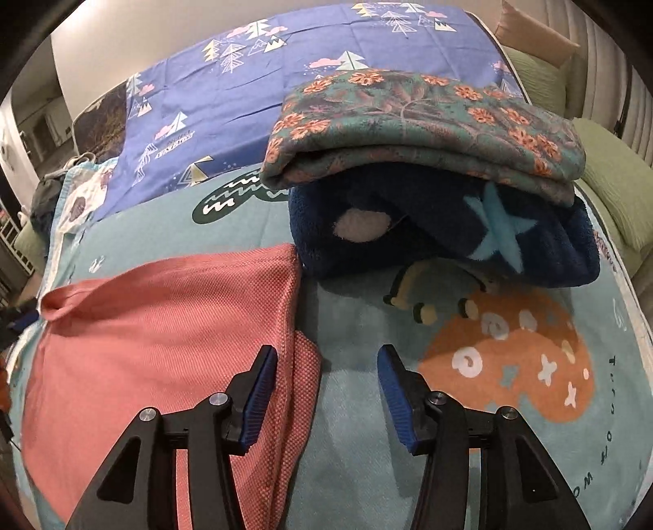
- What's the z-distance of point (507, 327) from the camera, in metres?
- The depth is 0.12 metres.
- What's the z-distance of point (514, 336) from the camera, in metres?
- The depth is 0.12 metres.
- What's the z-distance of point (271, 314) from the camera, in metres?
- The depth is 0.13 metres.
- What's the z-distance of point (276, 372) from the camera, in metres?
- The depth is 0.11 metres.
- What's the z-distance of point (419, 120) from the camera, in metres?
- The depth is 0.08 metres.
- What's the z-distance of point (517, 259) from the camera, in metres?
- The depth is 0.11 metres.
